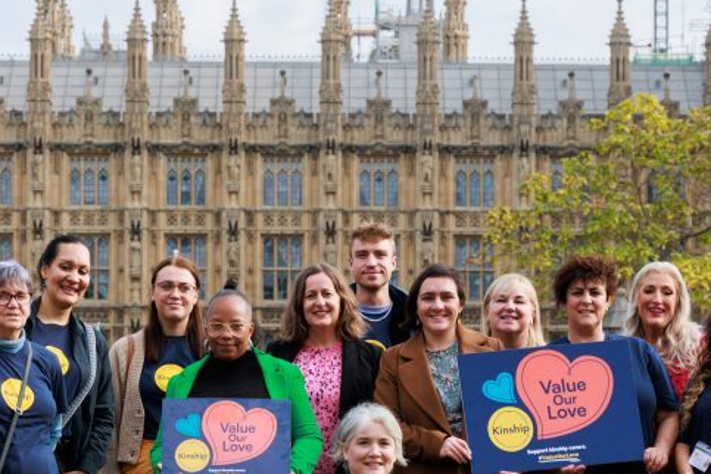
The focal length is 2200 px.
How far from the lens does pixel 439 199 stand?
5075 centimetres

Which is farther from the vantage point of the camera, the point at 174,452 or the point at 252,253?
the point at 252,253

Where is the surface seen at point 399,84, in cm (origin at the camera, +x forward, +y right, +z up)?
(5404, 108, 374)

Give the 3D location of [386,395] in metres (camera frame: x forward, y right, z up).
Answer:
(8.95, 0.13, -0.65)

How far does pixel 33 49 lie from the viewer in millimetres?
51194

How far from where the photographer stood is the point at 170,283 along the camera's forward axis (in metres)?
9.38

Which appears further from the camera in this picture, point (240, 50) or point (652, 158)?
point (240, 50)

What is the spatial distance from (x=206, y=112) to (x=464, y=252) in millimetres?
6835

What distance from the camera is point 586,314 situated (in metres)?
9.06

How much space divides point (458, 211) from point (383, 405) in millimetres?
42180

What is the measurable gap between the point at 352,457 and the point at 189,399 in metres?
0.77

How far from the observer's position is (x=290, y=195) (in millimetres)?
51077

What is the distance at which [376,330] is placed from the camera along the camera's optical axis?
31.6ft

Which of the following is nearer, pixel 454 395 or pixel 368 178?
pixel 454 395

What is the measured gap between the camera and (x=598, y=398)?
346 inches

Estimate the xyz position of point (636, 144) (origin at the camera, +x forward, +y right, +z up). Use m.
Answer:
(32.58, 4.16, 1.36)

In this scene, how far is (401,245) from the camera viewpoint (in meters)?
50.8

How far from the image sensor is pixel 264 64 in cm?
5494

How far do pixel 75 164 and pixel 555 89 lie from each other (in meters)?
12.1

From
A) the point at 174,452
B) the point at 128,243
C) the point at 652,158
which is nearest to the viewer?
the point at 174,452

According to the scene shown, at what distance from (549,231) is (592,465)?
2542 cm

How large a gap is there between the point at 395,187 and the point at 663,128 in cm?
1884

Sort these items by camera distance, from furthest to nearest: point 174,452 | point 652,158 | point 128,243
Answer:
point 128,243, point 652,158, point 174,452
